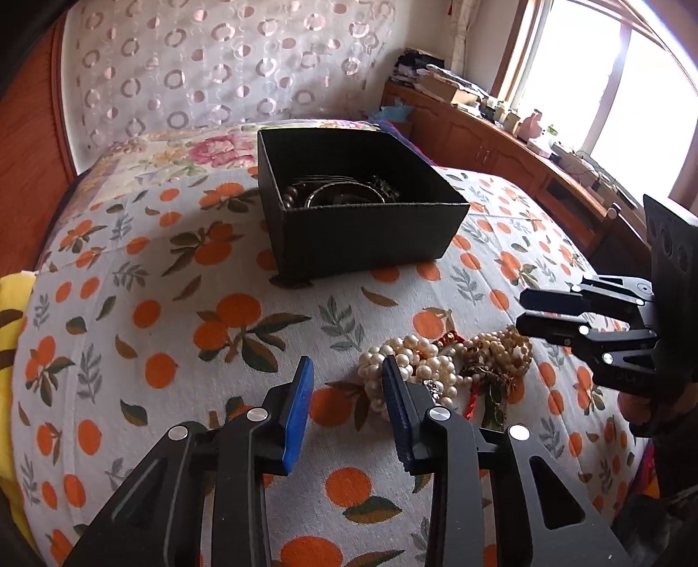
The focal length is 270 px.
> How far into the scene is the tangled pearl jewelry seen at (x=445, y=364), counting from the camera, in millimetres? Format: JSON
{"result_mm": 132}
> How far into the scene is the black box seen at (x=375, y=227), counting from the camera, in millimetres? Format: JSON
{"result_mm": 150}
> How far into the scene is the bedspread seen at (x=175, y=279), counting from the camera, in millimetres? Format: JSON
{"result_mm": 151}
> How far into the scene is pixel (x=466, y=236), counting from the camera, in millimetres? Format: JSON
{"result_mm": 239}
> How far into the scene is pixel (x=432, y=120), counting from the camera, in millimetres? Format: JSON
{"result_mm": 1449}
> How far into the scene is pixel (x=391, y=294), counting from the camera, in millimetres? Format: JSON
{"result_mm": 177}
